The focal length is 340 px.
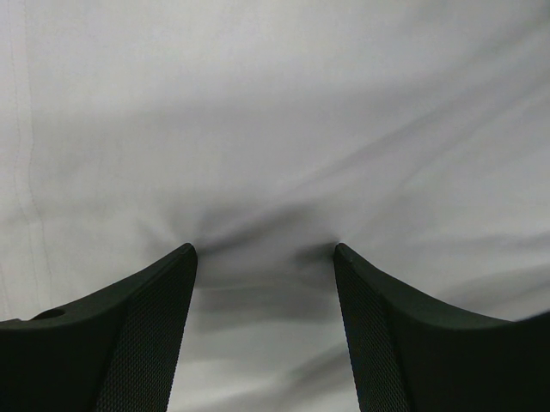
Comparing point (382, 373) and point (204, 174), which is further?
point (204, 174)

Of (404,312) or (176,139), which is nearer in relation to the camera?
(404,312)

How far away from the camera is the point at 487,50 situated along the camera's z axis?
13.4 centimetres

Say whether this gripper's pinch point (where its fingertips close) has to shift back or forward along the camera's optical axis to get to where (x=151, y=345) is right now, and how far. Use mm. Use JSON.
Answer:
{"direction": "back", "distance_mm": 52}

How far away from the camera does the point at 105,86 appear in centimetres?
13.9

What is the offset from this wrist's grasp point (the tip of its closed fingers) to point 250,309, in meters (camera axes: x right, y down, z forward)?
(-0.006, 0.028, 0.010)

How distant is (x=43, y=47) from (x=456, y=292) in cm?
20.9

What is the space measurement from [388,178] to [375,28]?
0.06 m

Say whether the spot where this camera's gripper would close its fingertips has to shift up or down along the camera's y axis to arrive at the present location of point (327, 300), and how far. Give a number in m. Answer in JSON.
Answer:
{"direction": "down", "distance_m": 0.024}

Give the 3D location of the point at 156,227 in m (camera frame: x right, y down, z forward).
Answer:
(-0.054, 0.008, 0.151)

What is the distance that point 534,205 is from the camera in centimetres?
14.7

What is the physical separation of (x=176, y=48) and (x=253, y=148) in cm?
5.1

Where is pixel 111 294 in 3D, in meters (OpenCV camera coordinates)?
(-0.044, 0.023, 0.089)

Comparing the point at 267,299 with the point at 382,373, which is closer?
the point at 382,373

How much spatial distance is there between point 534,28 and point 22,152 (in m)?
0.22

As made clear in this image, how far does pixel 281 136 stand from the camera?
0.14m

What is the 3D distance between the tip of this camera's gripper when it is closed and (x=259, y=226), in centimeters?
1.2

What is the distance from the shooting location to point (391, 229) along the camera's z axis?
14.9 centimetres

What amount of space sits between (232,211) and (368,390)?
0.286 feet

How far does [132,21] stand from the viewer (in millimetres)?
134

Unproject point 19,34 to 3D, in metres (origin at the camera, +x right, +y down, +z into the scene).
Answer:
(-0.105, -0.071, 0.136)

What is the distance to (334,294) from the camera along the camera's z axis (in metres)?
0.16

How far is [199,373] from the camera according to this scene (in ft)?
0.55

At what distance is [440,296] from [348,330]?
62 mm

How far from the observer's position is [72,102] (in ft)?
0.46
